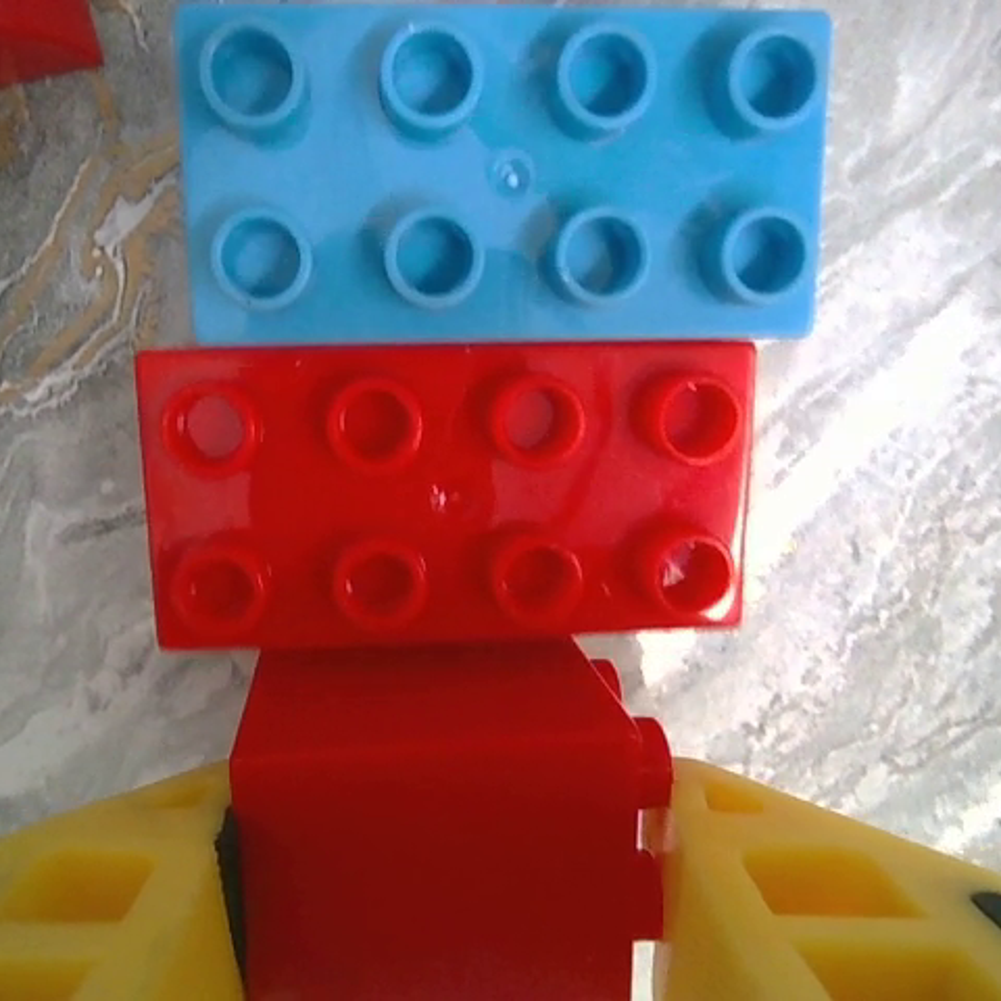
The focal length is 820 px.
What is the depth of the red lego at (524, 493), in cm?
8.6
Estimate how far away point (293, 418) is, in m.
0.082
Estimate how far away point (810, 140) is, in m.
0.080
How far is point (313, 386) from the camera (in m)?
0.082
